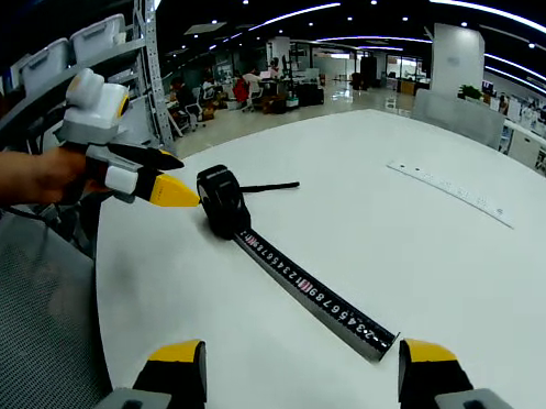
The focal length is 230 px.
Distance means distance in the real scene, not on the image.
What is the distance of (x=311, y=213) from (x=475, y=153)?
0.668 metres

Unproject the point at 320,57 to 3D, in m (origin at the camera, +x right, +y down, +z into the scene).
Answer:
(1.056, -3.849, 5.064)

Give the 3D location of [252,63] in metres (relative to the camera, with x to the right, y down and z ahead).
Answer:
(-0.681, -3.822, 5.428)

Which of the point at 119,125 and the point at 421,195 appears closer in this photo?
the point at 421,195

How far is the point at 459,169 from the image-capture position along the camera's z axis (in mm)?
435

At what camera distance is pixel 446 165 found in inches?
18.08

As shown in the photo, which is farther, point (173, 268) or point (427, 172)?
point (427, 172)

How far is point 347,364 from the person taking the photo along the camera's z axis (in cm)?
15.4

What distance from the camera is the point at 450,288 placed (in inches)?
7.54

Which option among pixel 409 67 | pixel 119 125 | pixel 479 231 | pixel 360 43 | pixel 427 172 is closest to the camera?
pixel 479 231

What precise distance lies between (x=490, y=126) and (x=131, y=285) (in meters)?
1.257

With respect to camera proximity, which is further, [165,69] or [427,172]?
[165,69]

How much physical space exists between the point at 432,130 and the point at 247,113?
4.624 metres

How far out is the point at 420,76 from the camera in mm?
4116

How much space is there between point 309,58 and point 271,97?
189.6cm

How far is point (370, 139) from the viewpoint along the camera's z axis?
2.042 ft

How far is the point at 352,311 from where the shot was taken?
18.5 centimetres

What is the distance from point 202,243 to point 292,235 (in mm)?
127

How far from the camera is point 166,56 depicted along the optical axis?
15.760 ft

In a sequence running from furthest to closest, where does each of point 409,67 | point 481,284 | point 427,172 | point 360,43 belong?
point 360,43, point 409,67, point 427,172, point 481,284

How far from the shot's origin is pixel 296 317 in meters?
0.203

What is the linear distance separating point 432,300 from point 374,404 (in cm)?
12.8

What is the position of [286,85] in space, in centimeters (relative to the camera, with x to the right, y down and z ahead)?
(21.4, -270.4, 475.2)
